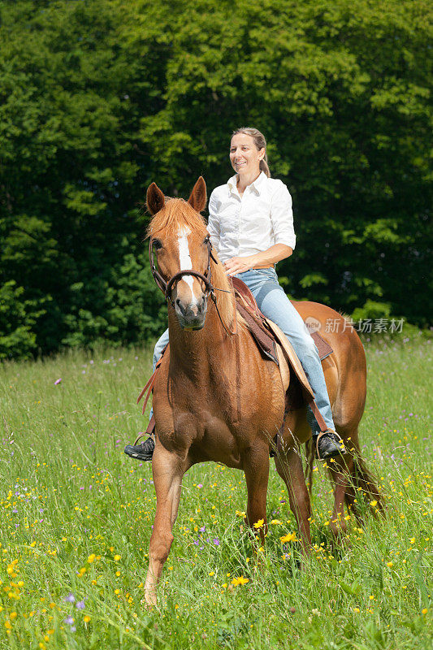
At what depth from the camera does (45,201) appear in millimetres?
35469

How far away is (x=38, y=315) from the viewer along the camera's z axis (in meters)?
34.3

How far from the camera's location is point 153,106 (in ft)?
133

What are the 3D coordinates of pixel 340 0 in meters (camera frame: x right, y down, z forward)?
(3.53, -9.23, 35.53)

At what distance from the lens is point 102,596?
6449 millimetres

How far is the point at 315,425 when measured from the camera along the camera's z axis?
9.09m

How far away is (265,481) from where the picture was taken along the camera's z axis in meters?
7.68

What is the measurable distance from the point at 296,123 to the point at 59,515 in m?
30.3

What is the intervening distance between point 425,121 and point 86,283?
1129 centimetres

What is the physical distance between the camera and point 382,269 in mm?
40562

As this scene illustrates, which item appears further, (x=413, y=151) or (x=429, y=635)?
(x=413, y=151)

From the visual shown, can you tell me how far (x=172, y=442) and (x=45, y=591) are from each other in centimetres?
114

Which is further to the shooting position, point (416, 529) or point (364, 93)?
point (364, 93)

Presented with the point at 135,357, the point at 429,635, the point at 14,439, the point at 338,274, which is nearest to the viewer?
the point at 429,635

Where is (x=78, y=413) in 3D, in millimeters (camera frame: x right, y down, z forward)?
(-1596, 1019, 14445)

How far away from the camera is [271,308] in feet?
29.3

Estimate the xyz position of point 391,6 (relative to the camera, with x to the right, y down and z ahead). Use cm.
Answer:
(508, -923, 3619)

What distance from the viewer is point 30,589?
273 inches

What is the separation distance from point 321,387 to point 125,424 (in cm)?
570

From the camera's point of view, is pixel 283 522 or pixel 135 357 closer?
pixel 283 522

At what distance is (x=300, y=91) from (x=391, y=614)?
30.0m

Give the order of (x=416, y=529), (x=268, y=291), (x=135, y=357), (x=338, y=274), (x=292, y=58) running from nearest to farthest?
(x=416, y=529), (x=268, y=291), (x=135, y=357), (x=292, y=58), (x=338, y=274)

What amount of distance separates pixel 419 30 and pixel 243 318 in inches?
1209
